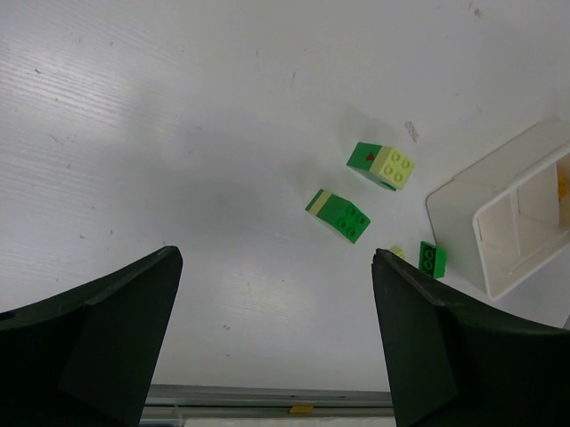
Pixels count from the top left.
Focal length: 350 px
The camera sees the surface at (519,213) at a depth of fifty-five centimetres.
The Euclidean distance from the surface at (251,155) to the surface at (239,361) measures twenty-six centimetres.
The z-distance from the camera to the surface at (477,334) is six centimetres.
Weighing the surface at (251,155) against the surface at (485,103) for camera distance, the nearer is the surface at (251,155).
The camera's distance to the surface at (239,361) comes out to forty-four centimetres.
